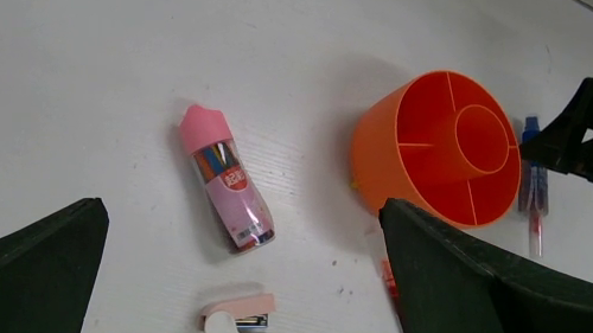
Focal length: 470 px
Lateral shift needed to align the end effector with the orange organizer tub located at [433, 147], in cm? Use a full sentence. The arm's lateral step to align the jaws with the orange organizer tub located at [433, 147] is 15.4 centimeters right.
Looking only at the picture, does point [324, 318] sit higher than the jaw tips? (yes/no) No.
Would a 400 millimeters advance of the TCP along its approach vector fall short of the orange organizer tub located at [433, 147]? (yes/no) no
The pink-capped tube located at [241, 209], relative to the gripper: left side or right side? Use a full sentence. The pink-capped tube located at [241, 209] is positioned to the gripper's left.
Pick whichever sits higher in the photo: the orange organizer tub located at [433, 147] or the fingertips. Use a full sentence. The orange organizer tub located at [433, 147] is higher in the photo.
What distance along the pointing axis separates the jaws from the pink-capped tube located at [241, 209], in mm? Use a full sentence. Moving straight along its axis, the tool tip reaches the level of the pink-capped tube located at [241, 209] after 125 millimeters.
